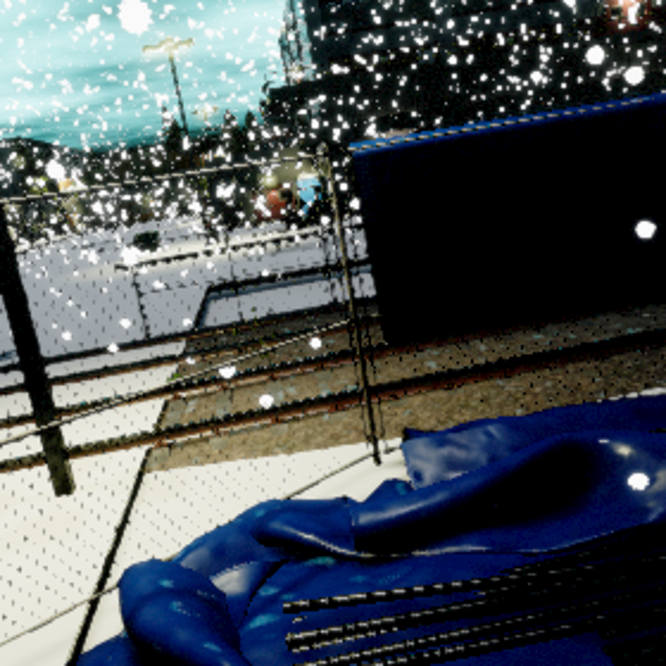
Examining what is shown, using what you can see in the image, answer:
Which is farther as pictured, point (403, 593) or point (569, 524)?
point (569, 524)

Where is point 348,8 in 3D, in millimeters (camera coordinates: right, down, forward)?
(962, -19687, 46916)

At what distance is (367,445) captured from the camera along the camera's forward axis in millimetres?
7704

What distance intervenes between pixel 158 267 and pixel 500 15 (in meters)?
27.9

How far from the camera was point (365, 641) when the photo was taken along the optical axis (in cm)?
469

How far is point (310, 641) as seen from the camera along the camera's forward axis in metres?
4.61

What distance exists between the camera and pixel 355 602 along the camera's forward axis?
16.0ft

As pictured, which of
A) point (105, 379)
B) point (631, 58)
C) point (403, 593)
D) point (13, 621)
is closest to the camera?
point (403, 593)

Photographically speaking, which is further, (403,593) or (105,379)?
(105,379)

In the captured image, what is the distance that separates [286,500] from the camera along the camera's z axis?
6789 mm

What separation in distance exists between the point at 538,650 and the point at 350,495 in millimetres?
2904

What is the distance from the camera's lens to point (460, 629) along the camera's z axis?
15.2 ft

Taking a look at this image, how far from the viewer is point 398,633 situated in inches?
186

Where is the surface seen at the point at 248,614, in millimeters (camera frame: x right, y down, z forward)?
(-598, 2012, 5358)

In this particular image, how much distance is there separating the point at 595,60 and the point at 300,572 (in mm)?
4087

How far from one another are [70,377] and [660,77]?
152 ft

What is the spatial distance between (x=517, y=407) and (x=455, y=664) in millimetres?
4559

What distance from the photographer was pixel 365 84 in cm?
4751

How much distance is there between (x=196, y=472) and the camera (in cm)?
845

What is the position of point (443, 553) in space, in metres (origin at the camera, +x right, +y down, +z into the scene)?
(0.81, 1.61, 5.49)

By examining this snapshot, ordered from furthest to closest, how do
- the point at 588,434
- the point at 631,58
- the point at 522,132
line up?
the point at 631,58 → the point at 522,132 → the point at 588,434

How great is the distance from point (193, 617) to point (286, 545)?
4.85 ft
